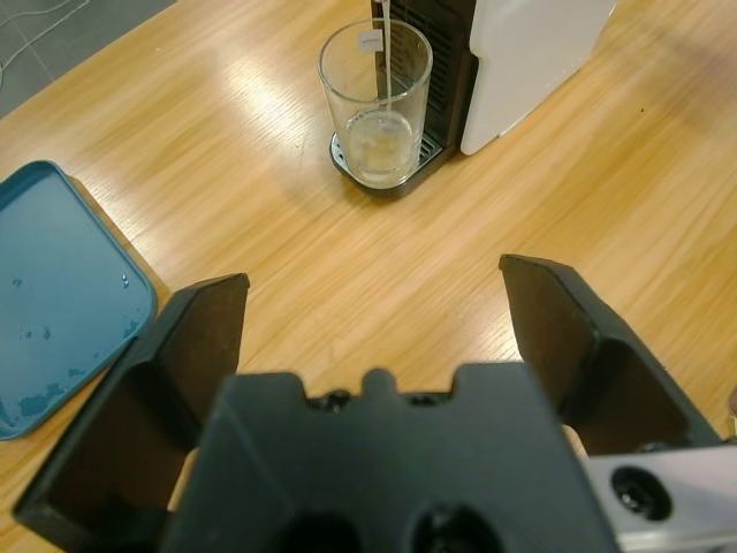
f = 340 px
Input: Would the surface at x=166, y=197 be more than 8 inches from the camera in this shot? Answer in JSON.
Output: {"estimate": true}
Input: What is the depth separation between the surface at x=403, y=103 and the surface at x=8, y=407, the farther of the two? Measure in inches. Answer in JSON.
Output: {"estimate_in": 2.1}
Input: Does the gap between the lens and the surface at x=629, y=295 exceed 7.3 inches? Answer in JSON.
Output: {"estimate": true}
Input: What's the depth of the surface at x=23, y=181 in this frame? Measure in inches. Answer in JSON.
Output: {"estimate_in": 13.0}
